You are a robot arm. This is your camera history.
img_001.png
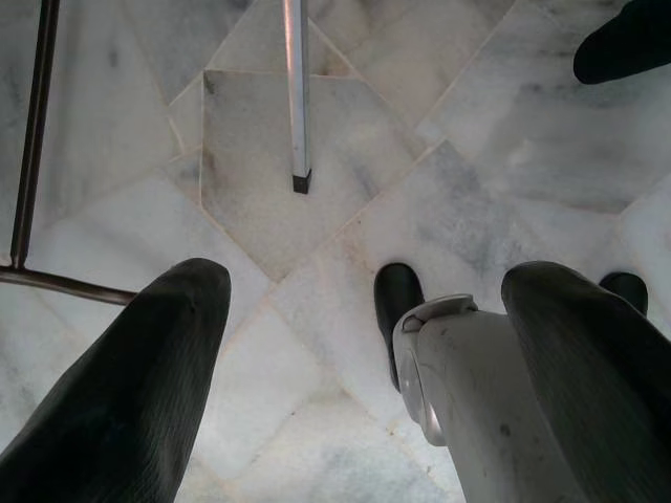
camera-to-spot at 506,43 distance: 60.8 cm
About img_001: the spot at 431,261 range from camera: 61.8 cm
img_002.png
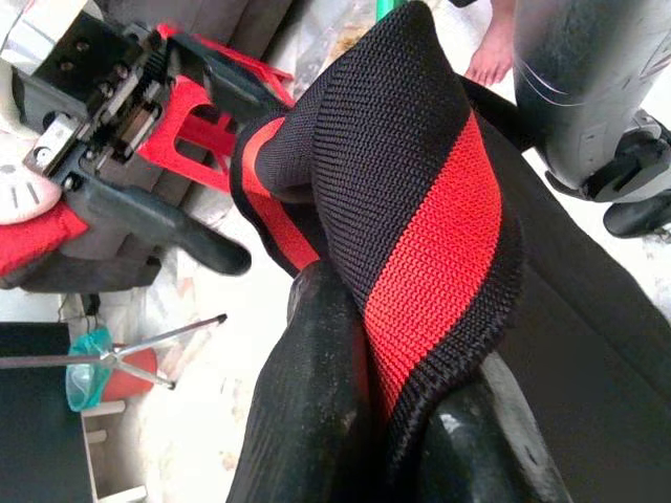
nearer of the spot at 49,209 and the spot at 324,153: the spot at 324,153
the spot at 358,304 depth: 6.5 cm
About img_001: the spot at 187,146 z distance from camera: 63.7 cm
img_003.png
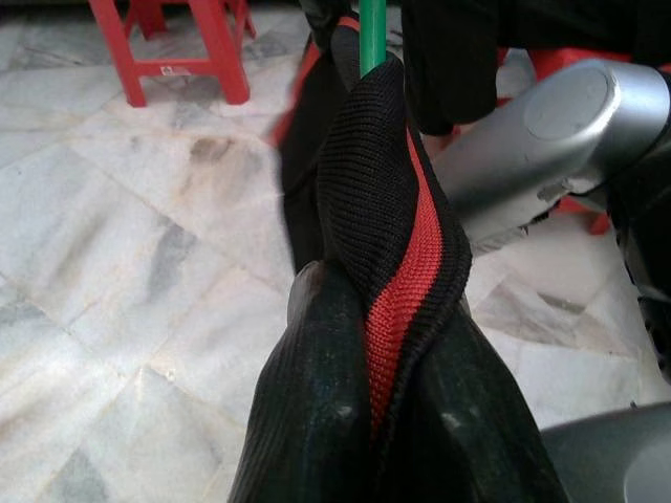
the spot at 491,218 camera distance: 30.8 cm
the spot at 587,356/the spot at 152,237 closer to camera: the spot at 587,356
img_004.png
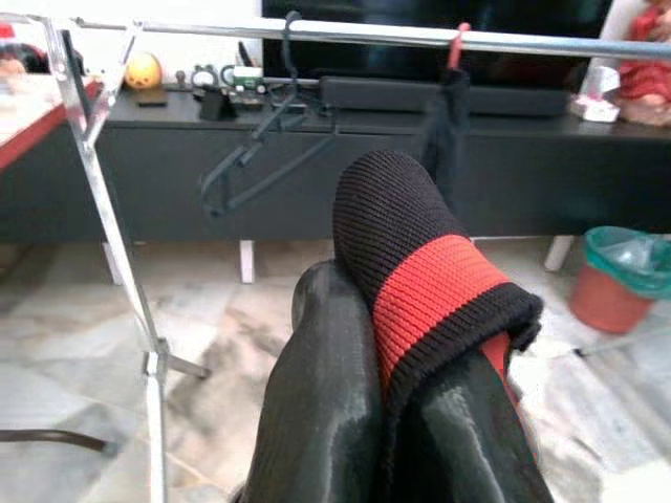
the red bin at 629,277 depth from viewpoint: 115.9 cm
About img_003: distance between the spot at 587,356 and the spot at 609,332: 7.7 cm
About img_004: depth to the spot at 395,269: 7.1 cm
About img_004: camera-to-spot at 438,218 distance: 7.7 cm
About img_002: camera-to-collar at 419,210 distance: 6.0 cm
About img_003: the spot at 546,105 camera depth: 24.9 cm
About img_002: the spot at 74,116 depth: 18.6 cm
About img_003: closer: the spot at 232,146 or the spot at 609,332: the spot at 609,332
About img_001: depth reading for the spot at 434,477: 62.6 cm
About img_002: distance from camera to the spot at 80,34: 17.6 cm
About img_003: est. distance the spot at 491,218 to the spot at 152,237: 87.8 cm
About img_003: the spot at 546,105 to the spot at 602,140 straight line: 3.7 cm
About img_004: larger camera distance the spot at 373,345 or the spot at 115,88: the spot at 115,88
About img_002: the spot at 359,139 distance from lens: 6.4 cm
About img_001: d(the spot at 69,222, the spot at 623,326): 74.7 cm
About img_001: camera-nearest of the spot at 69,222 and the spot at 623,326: the spot at 623,326
